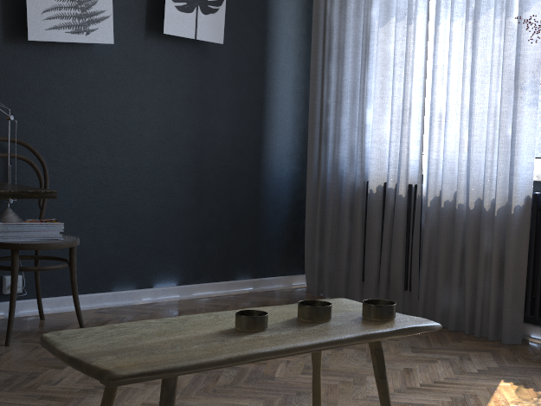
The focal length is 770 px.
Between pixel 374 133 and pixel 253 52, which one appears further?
pixel 253 52

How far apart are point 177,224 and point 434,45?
5.82ft

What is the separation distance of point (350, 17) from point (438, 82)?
0.88 m

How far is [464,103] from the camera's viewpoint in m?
3.87

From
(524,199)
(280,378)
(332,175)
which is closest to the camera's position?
(280,378)

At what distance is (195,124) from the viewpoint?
15.0ft

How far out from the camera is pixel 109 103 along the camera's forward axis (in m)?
4.22

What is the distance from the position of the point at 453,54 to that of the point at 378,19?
662 mm

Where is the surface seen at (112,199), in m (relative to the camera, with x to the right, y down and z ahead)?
(-0.88, -0.02, 4.27)

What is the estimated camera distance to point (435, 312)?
4.03m

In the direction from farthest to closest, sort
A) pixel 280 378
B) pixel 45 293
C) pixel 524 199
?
pixel 45 293
pixel 524 199
pixel 280 378

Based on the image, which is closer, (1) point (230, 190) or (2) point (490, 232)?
(2) point (490, 232)

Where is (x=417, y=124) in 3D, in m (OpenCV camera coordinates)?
(0.81, -0.43, 4.22)

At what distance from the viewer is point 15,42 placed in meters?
3.88

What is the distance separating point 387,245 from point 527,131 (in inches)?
42.5

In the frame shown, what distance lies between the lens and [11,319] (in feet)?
11.1

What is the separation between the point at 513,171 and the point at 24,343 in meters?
2.40

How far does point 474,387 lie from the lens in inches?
118

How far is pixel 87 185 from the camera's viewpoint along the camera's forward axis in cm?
418

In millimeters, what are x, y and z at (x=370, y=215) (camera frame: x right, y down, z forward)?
(577, 71, 4446)

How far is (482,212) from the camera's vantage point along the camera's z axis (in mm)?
3793

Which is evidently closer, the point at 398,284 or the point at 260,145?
the point at 398,284

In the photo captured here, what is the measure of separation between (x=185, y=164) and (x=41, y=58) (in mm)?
1031
